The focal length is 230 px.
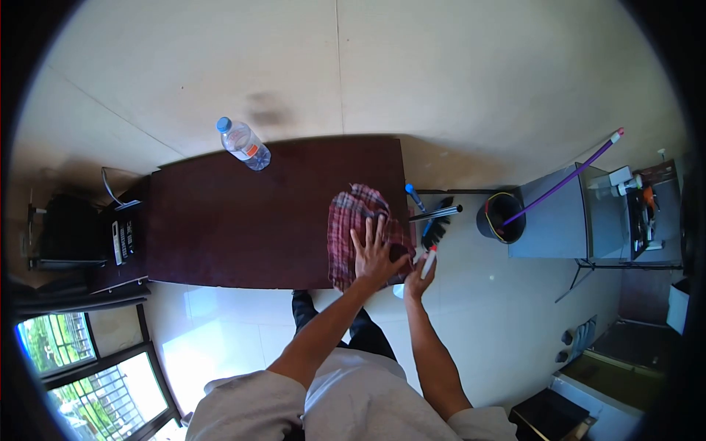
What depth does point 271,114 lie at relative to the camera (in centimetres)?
47.3

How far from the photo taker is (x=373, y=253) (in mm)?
544

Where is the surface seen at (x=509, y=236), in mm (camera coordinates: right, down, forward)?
(1002, 72, 1193)

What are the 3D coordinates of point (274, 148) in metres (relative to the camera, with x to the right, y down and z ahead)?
(-0.225, -0.222, 0.605)

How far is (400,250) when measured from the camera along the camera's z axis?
571 mm

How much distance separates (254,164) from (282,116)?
0.165 meters

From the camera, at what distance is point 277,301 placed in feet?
6.932

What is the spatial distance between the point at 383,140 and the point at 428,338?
0.521 metres

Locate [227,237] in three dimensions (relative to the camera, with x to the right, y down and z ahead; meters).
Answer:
(-0.361, 0.035, 0.584)

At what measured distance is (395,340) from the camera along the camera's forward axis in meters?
0.759

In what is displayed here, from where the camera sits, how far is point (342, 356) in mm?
493

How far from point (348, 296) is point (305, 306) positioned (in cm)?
75.8

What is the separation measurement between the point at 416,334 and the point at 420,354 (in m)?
0.048

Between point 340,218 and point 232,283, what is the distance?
356 millimetres

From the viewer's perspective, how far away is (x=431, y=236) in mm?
1327

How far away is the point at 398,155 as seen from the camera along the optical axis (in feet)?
1.962

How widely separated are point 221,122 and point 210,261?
40.8cm

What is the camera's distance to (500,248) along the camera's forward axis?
1.280 m
